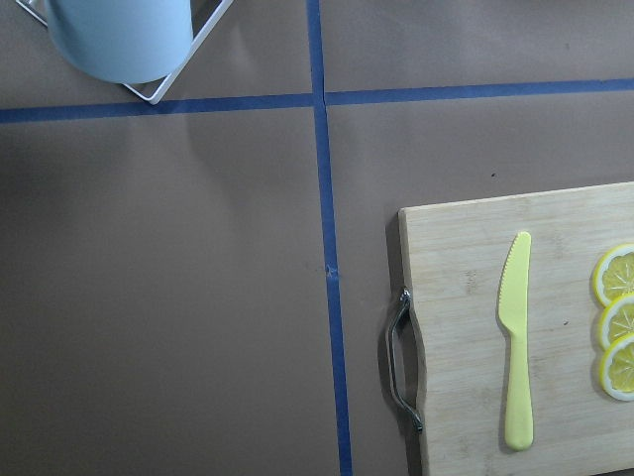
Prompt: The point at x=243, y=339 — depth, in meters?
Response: 0.355 m

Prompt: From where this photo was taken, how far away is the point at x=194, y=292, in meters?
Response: 0.349 m

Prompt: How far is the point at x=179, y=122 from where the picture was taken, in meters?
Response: 0.342 m

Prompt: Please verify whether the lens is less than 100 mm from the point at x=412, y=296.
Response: nope

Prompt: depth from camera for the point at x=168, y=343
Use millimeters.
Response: 349 mm

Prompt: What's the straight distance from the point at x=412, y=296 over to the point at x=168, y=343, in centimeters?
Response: 18.9 cm

